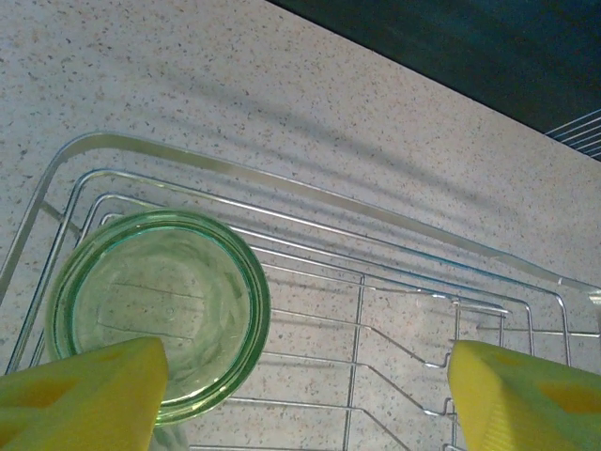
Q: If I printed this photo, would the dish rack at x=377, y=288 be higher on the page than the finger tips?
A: yes
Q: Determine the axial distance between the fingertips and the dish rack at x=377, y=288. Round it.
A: approximately 20 cm
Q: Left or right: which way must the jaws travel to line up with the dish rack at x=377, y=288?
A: right
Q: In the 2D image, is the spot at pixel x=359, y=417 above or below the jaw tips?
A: below
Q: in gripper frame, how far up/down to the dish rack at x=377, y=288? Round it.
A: 13 cm down
